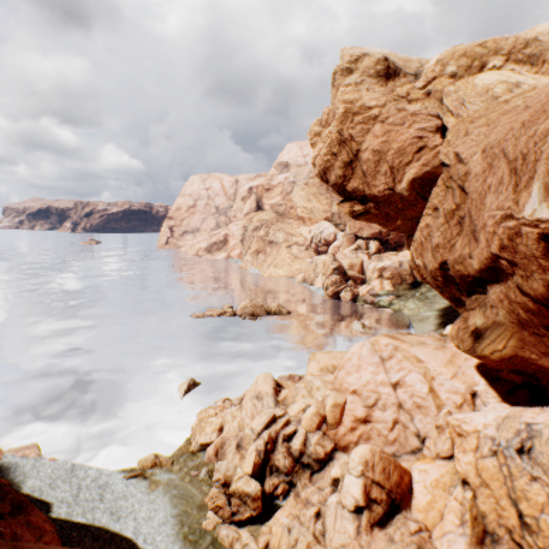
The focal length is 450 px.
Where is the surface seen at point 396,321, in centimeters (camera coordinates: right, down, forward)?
(1971, 754, 7756)

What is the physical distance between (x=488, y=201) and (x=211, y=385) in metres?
35.8

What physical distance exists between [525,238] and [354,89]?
163 feet

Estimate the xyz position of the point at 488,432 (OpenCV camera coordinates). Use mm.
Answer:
(10687, 7886, 24758)

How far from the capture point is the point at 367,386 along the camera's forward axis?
105 ft

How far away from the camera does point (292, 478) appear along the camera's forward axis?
102 ft

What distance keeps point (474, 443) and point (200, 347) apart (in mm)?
40679

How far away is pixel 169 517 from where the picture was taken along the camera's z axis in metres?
28.0

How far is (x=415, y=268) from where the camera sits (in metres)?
30.0

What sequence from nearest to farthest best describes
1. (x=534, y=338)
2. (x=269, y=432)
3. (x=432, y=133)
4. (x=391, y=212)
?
(x=534, y=338) < (x=269, y=432) < (x=432, y=133) < (x=391, y=212)

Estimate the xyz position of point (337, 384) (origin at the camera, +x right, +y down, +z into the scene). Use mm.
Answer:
(4225, 7549, 32786)

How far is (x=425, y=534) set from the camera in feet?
83.7

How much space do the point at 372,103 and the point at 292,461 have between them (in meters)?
43.4

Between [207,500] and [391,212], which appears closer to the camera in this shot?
[207,500]

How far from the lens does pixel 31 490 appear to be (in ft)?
92.5

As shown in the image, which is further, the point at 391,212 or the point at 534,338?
the point at 391,212

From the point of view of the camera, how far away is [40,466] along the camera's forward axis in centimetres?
3254

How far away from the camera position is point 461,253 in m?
24.2

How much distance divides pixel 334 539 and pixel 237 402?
13.7 metres

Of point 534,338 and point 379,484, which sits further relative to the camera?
point 379,484

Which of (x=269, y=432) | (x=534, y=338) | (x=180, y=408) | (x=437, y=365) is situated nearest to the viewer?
(x=534, y=338)

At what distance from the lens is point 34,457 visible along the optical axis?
3417 centimetres

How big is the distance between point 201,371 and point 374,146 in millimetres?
33768
